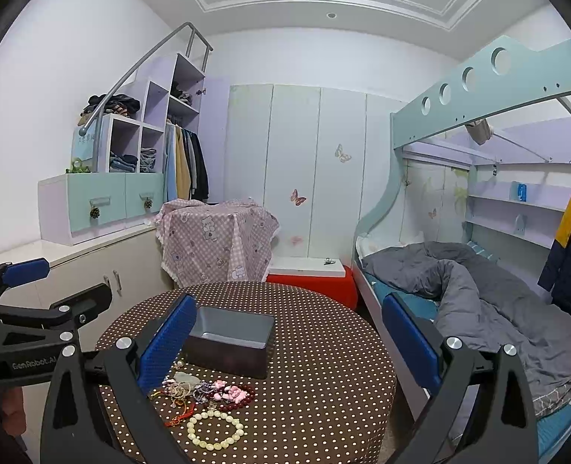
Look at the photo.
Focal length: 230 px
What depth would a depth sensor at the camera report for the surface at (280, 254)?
1.93 metres
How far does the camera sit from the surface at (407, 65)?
1.49 metres
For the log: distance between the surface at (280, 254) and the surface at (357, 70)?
1.75 metres
